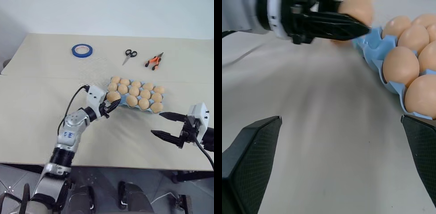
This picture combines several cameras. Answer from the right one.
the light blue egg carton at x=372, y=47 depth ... 26.2 centimetres
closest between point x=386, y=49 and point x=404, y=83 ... point x=404, y=83
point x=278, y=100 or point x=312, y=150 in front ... point x=312, y=150
